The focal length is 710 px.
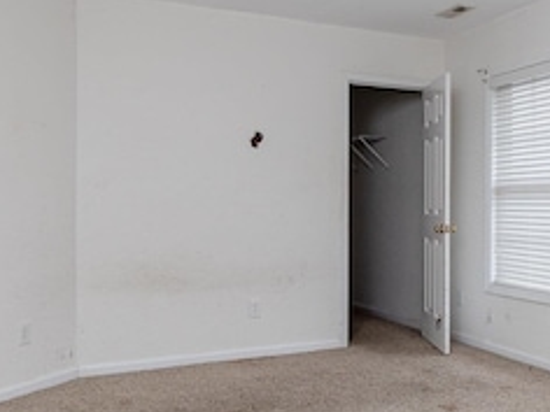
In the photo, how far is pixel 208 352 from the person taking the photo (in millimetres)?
5186

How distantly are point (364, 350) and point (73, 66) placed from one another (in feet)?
9.24

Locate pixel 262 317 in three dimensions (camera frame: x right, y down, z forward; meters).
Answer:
(-0.06, 0.82, 5.31)

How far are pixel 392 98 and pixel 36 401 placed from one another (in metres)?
4.01

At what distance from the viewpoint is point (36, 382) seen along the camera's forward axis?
179 inches

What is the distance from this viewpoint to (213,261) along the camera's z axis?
5205 millimetres

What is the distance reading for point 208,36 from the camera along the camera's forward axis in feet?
17.0

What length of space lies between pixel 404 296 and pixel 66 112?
3.40m

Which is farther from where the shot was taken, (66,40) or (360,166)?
(360,166)

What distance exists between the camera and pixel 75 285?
4897mm

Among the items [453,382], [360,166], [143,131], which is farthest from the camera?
[360,166]

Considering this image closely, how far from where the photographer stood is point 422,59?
5722 millimetres

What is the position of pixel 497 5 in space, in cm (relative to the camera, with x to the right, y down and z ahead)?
(155, -140, 471)

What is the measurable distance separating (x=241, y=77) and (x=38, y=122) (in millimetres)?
1386

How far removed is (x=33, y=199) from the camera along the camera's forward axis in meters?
4.57

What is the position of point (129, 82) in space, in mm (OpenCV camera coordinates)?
(-917, -823, 5009)

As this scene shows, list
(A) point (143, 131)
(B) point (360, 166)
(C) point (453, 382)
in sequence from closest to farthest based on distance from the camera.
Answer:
(C) point (453, 382), (A) point (143, 131), (B) point (360, 166)

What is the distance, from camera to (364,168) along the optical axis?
731 cm

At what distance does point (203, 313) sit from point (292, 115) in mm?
1575

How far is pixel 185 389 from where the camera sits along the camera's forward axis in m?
4.40

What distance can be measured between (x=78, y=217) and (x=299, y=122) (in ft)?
5.45

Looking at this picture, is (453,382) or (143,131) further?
(143,131)
